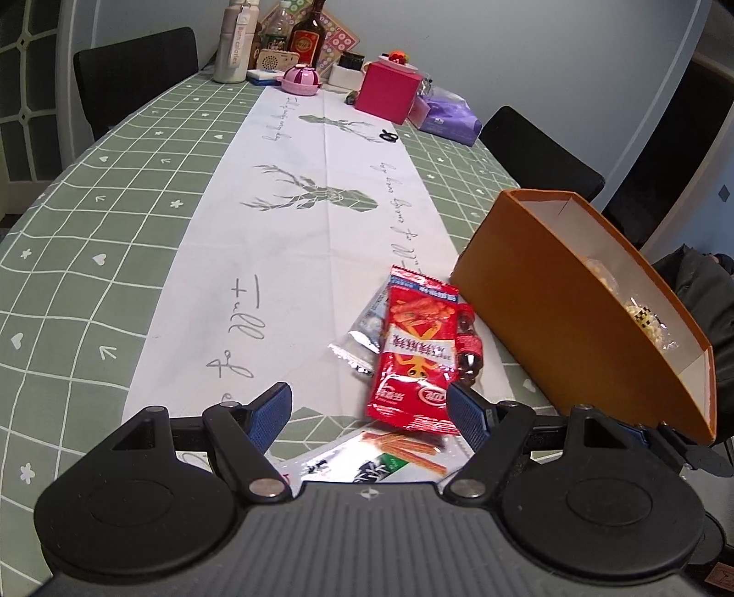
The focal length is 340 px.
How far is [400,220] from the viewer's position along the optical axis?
0.406 m

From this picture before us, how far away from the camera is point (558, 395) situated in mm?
276

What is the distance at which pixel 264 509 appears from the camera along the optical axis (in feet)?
0.174

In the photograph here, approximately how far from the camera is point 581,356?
25.0cm

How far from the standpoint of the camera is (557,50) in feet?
2.547

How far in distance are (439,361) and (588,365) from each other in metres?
0.138

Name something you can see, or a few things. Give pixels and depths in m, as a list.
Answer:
- silver packet [367, 323]: 0.275 m
- red snack packet [415, 351]: 0.240 m
- cola-bottle gummy pack [467, 345]: 0.258 m
- orange box [545, 312]: 0.271 m
- pink box [388, 92]: 0.647 m
- green grid tablecloth [92, 220]: 0.254 m

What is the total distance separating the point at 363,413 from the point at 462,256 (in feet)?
0.613

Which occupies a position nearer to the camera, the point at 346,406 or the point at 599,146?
the point at 346,406

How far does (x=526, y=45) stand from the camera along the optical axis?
78.0cm

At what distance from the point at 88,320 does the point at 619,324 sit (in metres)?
0.408

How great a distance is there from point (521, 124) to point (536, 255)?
2.428 ft

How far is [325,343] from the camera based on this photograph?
0.254m

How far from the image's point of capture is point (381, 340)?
24.9 centimetres

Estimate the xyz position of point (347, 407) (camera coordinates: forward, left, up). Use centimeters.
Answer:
(22.6, 1.4, -6.8)

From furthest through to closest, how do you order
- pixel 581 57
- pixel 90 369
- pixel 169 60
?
pixel 581 57 → pixel 169 60 → pixel 90 369

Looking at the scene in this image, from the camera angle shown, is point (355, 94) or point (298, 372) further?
point (355, 94)

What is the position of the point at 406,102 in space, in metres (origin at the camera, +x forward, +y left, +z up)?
(0.659, -0.084, 0.450)
